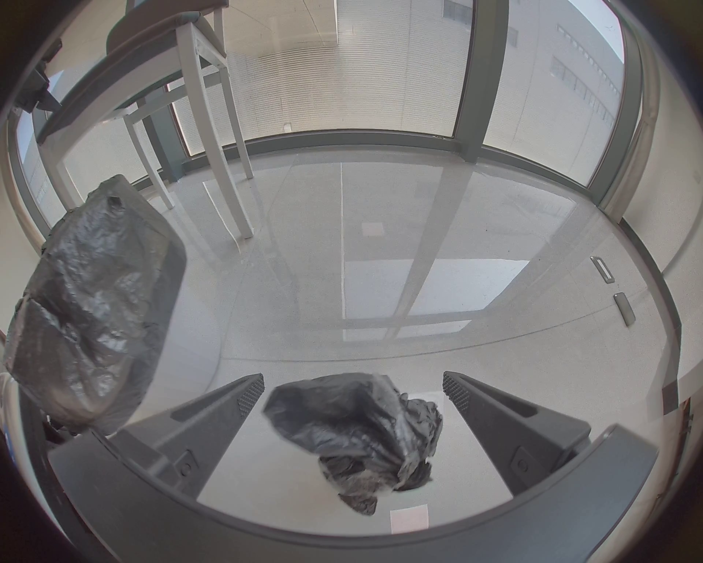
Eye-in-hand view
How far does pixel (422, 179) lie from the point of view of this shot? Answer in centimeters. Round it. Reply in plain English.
In camera coordinates, pixel (422, 179) has a depth of 56 cm.
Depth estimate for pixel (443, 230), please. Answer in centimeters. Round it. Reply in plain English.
Pixel (443, 230) sits 40 cm from the camera.
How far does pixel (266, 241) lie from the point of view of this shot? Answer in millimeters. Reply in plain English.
The range from the camera to pixel (266, 241) is 384 mm.
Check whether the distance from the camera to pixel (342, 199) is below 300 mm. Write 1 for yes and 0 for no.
0
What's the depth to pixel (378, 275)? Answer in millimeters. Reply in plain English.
Pixel (378, 275) sits 326 mm from the camera.
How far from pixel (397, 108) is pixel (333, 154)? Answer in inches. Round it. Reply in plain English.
The segment joining pixel (333, 154) and pixel (397, 108) has a length of 16 in.
